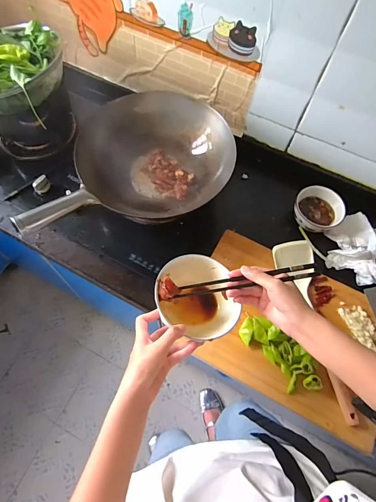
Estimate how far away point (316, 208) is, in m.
0.77
